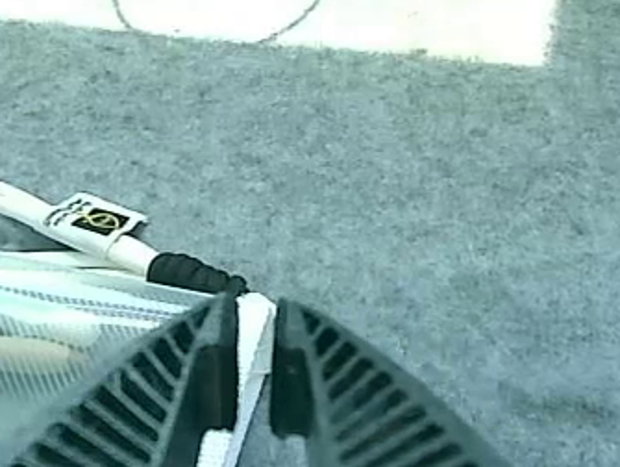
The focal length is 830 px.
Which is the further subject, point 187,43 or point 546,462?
point 187,43

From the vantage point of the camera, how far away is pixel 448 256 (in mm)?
287

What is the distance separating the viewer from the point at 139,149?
0.32m

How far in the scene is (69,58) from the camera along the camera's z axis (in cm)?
34.3

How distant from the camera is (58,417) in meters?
0.10

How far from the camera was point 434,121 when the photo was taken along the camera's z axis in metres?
0.32

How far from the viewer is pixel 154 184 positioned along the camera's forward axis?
12.03 inches

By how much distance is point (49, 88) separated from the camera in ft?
1.10

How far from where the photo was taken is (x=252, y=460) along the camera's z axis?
0.816 feet

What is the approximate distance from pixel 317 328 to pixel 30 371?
17.1cm

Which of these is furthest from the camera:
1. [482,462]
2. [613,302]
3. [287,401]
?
[613,302]

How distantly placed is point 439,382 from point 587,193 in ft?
0.31

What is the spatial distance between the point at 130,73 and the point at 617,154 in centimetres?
19.4

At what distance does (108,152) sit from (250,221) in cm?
6.4

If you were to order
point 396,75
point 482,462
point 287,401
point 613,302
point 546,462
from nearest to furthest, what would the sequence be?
point 482,462, point 287,401, point 546,462, point 613,302, point 396,75

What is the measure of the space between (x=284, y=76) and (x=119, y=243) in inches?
4.10

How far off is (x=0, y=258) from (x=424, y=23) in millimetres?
196

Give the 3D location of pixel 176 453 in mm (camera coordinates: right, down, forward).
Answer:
(-16, 26, 103)

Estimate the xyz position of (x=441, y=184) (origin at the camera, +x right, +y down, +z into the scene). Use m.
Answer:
(0.048, -0.018, 0.304)

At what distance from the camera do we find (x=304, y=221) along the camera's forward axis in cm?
29.6

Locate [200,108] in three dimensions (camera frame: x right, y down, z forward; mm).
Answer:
(-43, -49, 327)

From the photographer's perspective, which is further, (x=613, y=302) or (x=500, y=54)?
(x=500, y=54)

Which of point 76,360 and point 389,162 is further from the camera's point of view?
point 389,162
